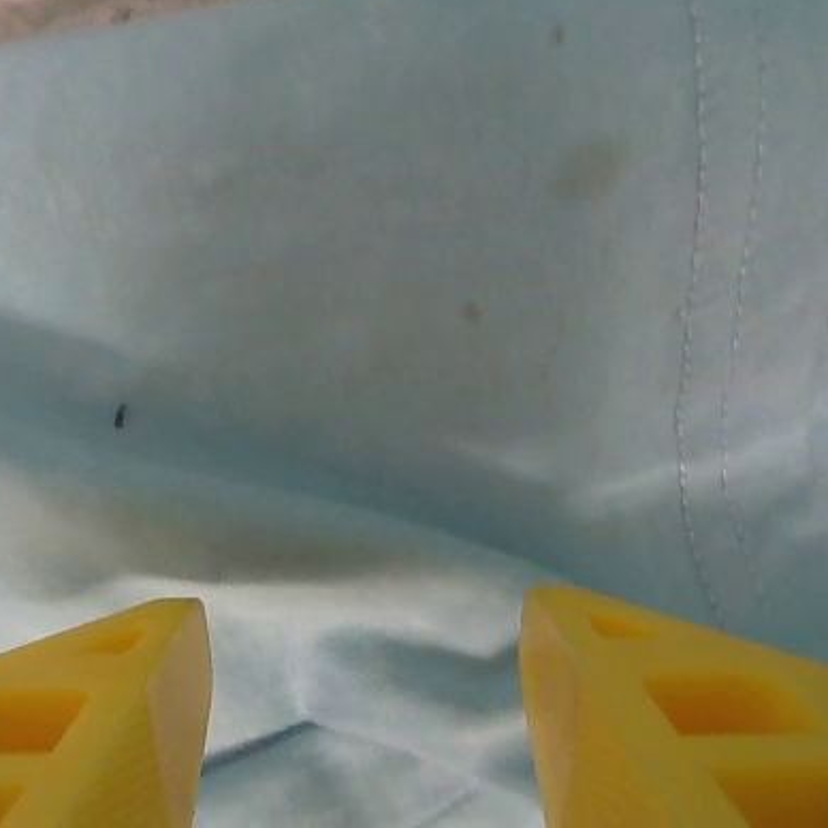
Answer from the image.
What move in the plane normal to the approach direction makes the tool tip face the cloth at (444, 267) head-on in meters?
=> 0.011 metres right and 0.030 metres up should do it.
Still short of the cloth after the jaws advance 0.014 metres straight ahead? (yes/no)
=> yes
